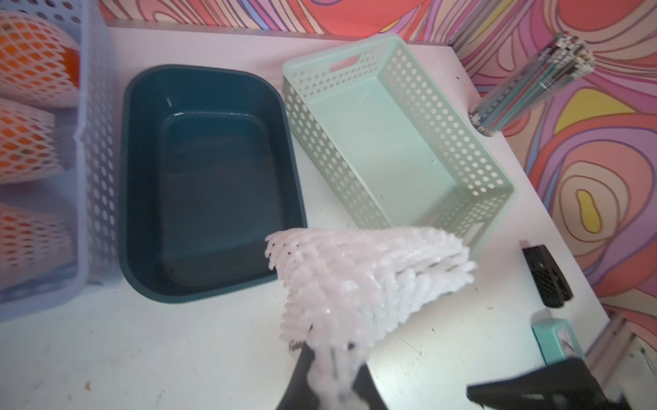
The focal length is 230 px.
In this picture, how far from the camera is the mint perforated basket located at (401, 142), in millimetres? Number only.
437
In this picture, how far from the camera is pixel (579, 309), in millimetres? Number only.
453
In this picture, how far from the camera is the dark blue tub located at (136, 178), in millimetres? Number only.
223
